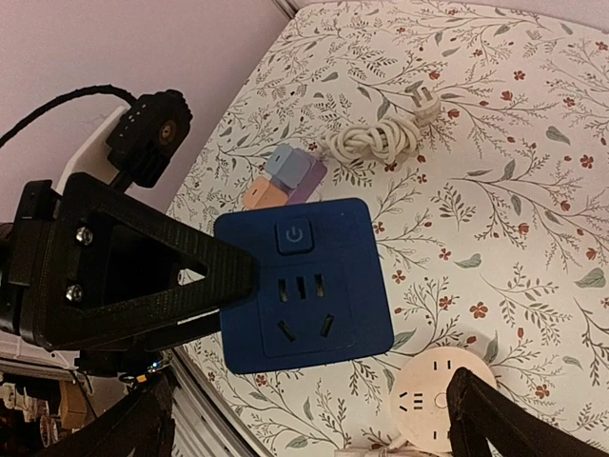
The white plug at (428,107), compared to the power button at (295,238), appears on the right side in the image.
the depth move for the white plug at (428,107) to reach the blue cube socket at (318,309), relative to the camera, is closer
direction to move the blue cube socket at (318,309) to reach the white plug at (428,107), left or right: right
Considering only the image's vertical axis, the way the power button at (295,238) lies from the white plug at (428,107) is down.
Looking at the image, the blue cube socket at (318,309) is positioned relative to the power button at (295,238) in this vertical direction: down.
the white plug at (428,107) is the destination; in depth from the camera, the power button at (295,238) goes farther
